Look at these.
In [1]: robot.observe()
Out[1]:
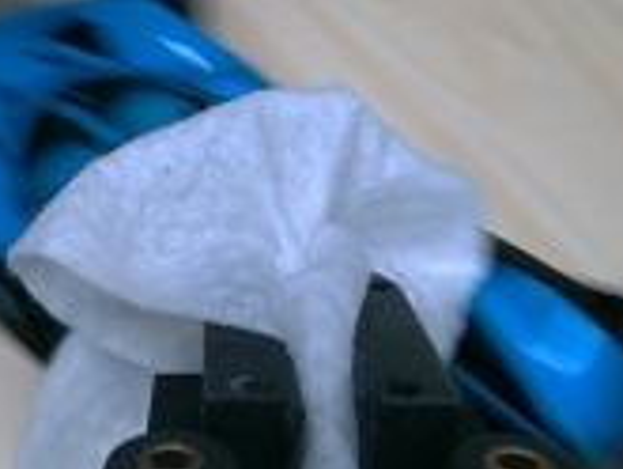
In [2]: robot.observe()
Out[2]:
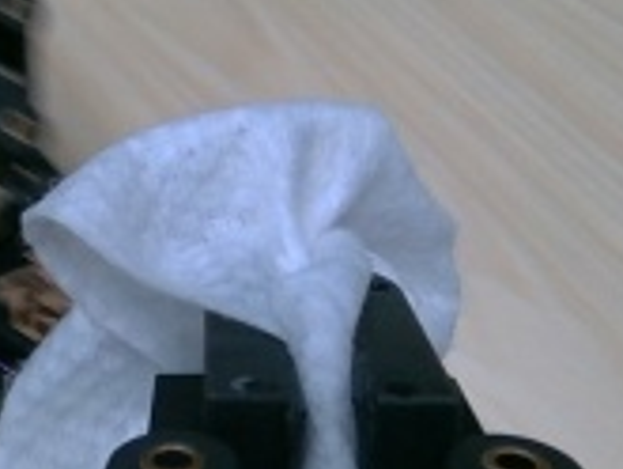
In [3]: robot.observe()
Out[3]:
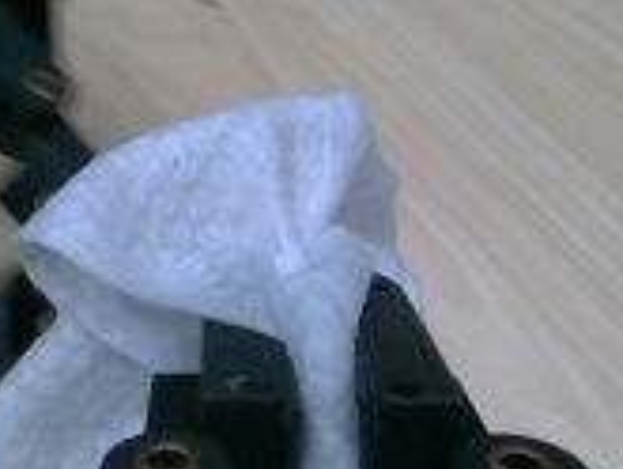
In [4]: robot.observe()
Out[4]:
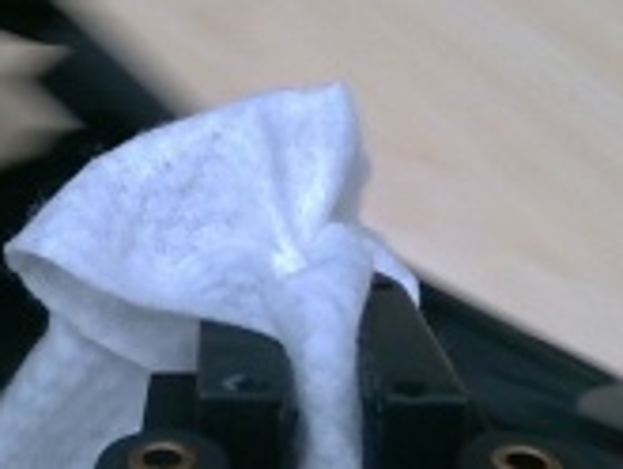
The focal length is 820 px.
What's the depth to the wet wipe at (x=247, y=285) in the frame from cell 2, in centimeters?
Looks like 9.2 cm.

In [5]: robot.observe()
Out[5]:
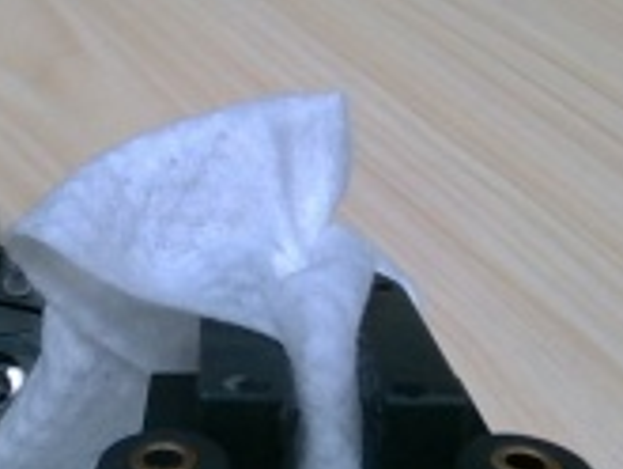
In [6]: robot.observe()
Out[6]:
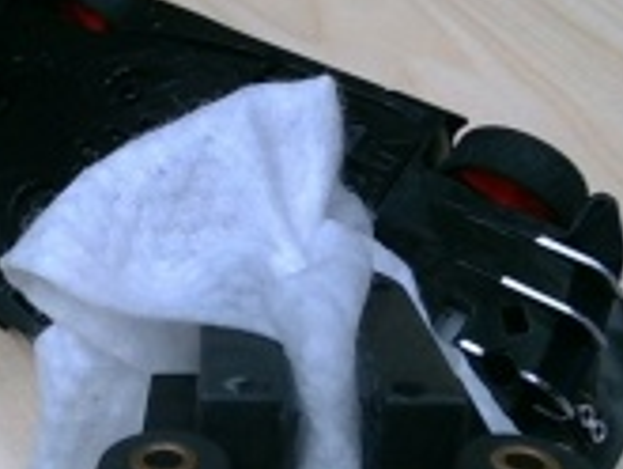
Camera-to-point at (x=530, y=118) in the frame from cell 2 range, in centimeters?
Roughly 26.1 cm from the viewpoint.

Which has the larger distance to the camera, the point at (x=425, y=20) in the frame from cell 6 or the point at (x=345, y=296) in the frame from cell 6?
the point at (x=425, y=20) in the frame from cell 6

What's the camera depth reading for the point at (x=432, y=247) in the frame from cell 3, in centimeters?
About 22.1 cm from the camera.

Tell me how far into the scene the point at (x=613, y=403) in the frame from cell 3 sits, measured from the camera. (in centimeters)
Roughly 19.7 cm.

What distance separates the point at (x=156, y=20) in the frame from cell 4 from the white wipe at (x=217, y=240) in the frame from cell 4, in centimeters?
Approximately 15.0 cm.

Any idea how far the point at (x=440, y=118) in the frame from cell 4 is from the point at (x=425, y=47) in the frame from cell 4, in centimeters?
Best guess: 2.9 cm.

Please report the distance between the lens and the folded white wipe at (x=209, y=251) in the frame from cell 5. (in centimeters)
It's about 9.0 cm away.

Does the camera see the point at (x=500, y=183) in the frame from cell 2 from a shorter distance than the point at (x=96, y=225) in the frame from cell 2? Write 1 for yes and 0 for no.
0

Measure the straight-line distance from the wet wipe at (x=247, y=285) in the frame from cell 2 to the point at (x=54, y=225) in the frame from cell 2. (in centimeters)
Around 2.5 cm, point to point.

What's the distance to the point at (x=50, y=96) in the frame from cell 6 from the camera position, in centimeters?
Its depth is about 15.2 cm.

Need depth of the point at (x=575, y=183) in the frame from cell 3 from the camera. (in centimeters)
About 24.0 cm from the camera.

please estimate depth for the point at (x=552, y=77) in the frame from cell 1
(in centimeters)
20.5 cm, roughly.

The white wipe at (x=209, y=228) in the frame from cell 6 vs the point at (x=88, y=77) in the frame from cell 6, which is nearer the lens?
Pretty sure it's the white wipe at (x=209, y=228) in the frame from cell 6.

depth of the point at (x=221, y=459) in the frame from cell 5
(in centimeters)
Depth: 6.6 cm.

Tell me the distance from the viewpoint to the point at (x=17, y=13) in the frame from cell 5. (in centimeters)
Roughly 24.2 cm.

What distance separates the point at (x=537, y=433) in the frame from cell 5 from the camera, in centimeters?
Maybe 17.3 cm.

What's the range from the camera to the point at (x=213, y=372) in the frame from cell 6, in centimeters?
Approximately 7.8 cm.

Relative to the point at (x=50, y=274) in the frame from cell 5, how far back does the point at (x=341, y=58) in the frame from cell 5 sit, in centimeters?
Just about 15.9 cm.

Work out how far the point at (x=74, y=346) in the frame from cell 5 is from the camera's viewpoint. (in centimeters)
About 9.1 cm from the camera.

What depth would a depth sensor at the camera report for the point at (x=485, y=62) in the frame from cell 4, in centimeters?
22.6 cm or so.

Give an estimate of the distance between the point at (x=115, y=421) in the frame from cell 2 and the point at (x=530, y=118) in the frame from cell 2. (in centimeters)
The distance is about 19.9 cm.

